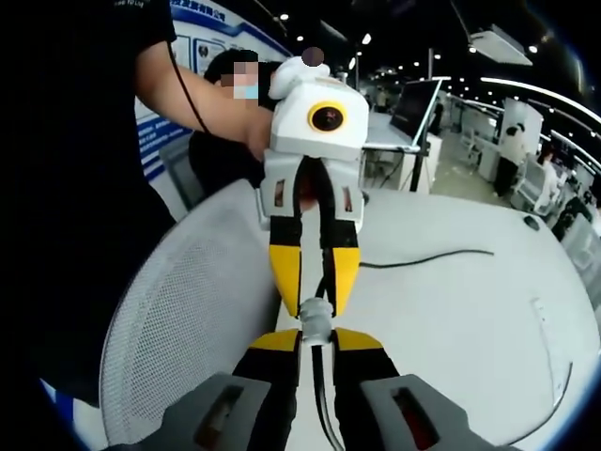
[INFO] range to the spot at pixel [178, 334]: 17.5 centimeters
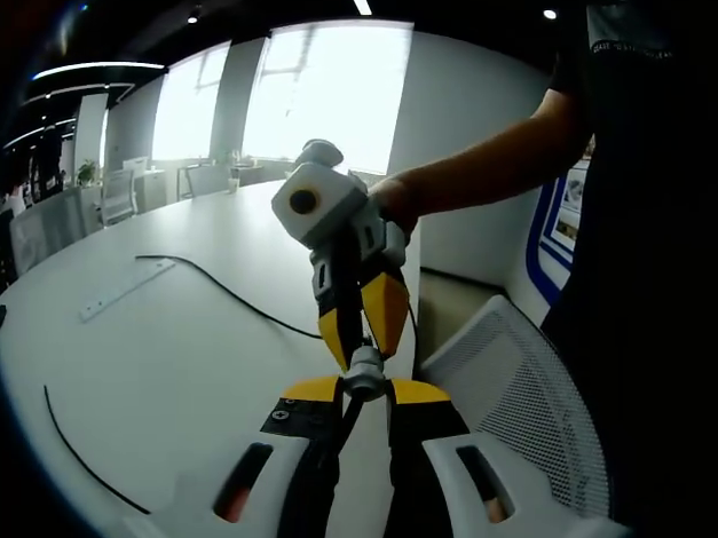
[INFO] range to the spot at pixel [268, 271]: 53.5 centimeters
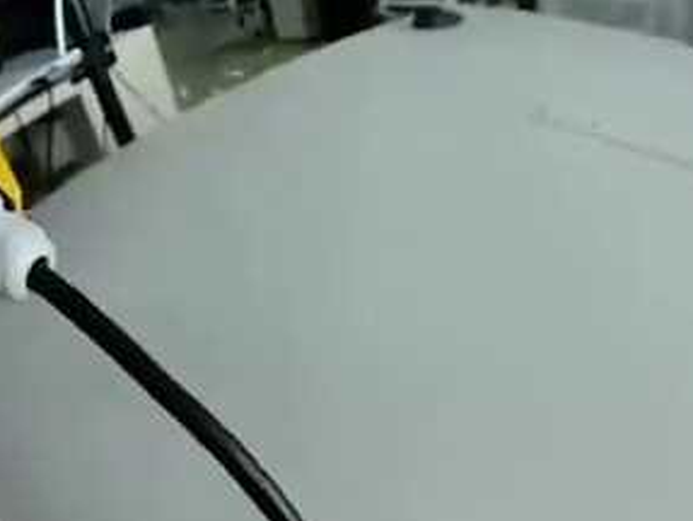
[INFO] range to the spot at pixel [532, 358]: 25.9 centimeters
